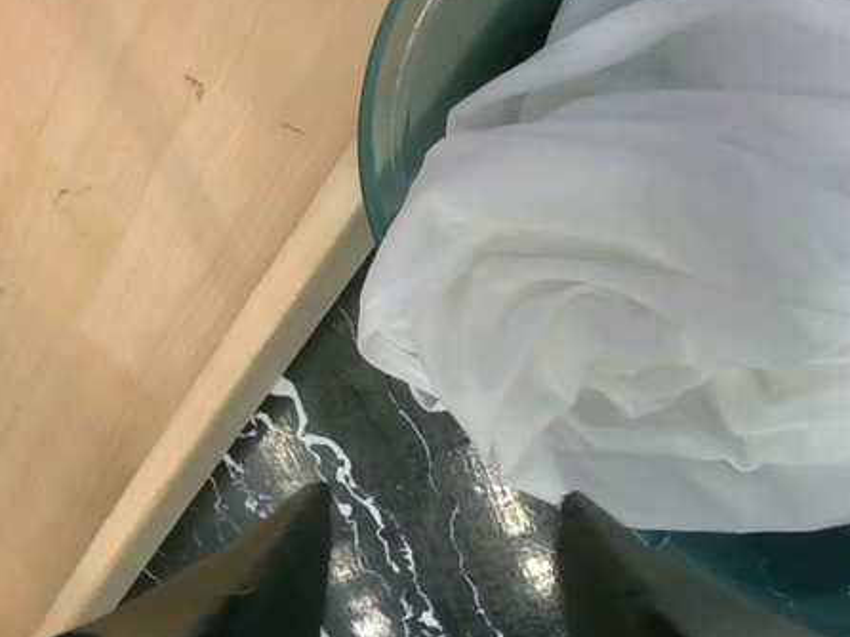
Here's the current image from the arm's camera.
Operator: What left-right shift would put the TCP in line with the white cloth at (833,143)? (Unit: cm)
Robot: 10 centimeters right
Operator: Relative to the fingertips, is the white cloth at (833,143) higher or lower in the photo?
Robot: higher
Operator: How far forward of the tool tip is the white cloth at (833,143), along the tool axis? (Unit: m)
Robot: 0.08 meters
